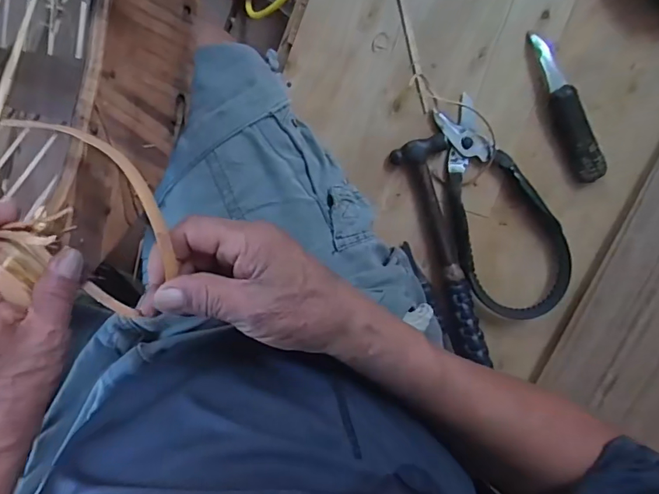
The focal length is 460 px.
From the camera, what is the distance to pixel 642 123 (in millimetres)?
432

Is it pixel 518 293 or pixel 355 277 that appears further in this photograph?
pixel 518 293

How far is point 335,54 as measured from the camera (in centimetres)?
44.3

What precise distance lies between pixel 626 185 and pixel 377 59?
10.46 inches

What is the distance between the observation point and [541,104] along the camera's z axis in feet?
1.410

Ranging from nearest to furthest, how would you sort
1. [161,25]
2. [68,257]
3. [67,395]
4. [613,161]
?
[68,257], [161,25], [67,395], [613,161]

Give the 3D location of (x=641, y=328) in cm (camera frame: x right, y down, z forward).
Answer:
(26.7, 7.0, 39.3)

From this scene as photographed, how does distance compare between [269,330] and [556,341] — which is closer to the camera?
[269,330]

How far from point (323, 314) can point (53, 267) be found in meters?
0.173

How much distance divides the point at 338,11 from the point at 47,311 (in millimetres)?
353

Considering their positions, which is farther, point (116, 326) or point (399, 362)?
point (116, 326)

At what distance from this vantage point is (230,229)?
0.248 meters

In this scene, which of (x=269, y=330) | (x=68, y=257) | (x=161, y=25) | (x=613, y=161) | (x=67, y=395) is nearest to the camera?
(x=269, y=330)

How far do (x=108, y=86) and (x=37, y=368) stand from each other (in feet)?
0.590

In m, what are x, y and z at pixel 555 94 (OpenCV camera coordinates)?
(0.207, -0.140, 0.420)

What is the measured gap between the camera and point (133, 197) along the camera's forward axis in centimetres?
32.9

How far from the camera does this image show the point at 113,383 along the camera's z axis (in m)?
0.340

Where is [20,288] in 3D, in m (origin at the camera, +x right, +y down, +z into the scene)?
(-0.187, 0.025, 0.278)

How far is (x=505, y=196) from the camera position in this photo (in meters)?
0.447

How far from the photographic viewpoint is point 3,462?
0.850 feet

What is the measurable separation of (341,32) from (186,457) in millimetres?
382

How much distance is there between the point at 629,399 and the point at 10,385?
0.446 metres

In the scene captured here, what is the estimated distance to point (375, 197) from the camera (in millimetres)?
461
